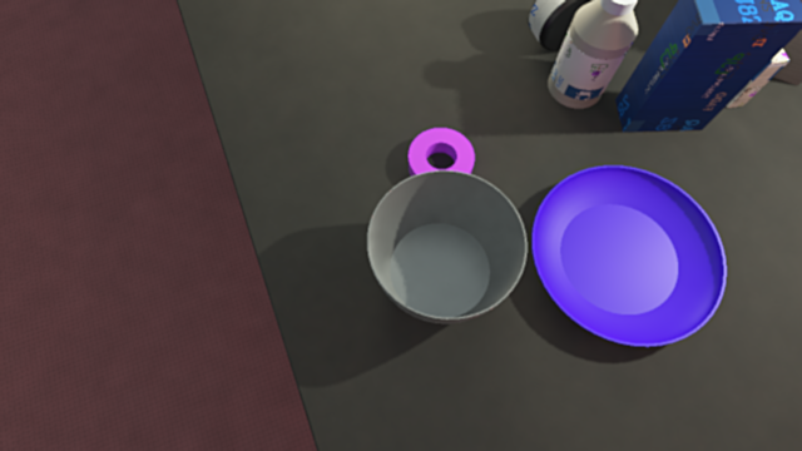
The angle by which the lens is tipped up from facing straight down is 23°.
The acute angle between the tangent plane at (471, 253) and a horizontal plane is 0°.
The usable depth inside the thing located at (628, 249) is 22 mm.
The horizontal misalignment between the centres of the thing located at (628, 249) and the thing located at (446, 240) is 173 mm.
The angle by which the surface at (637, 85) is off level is 90°.
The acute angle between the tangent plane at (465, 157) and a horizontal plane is 0°.
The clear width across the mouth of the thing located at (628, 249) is 173 mm.
